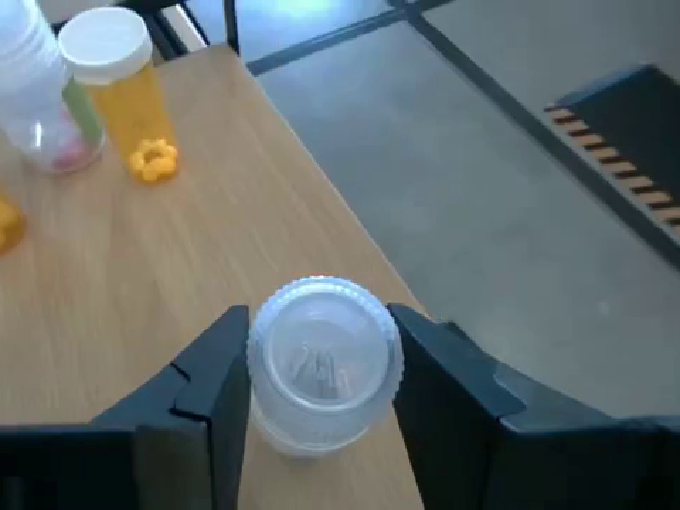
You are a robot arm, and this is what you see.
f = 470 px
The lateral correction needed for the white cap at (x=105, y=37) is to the left.
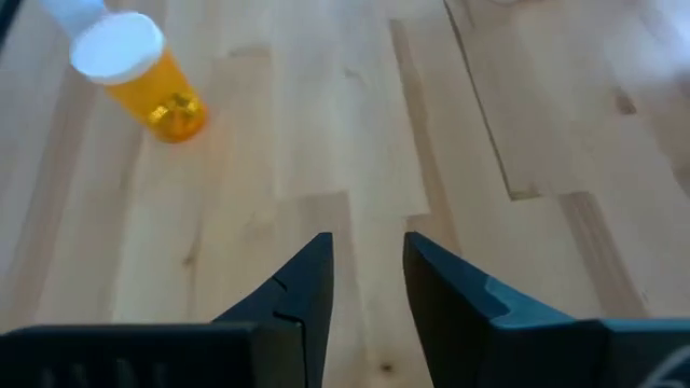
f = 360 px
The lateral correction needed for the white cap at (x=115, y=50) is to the left.
